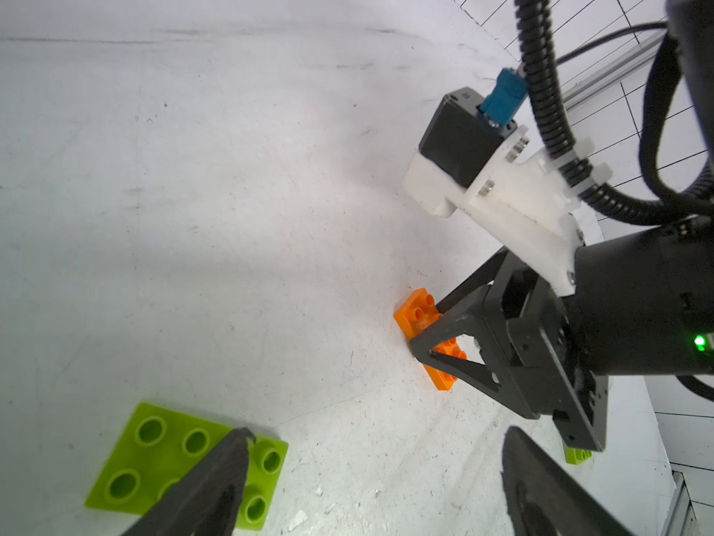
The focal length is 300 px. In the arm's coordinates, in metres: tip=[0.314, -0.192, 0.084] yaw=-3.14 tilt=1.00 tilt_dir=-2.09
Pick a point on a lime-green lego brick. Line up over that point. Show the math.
Lime-green lego brick: at (151, 458)
Going straight down, the gripper lands at: (273, 420)
Error right in the image ≈ -0.049 m
Error up in the image ≈ -0.009 m
Image right, in the arm's axes = (cos(yaw), sin(yaw)) = (cos(-3.14), sin(-3.14)) = (-1.000, -0.002)
Image up, in the arm's axes = (-sin(yaw), cos(yaw)) = (0.002, -1.000)
Move = error right · image right + error up · image up = -0.049 · (-1.000, -0.002) + (-0.009) · (0.002, -1.000) = (0.049, 0.009) m
Target = tip + move = (0.314, -0.192) + (0.049, 0.009) = (0.363, -0.183) m
Length of the move = √(0.049² + 0.009²) = 0.050 m
Lined up before moving (within 0.02 m)? 0.050 ≥ 0.02, so no
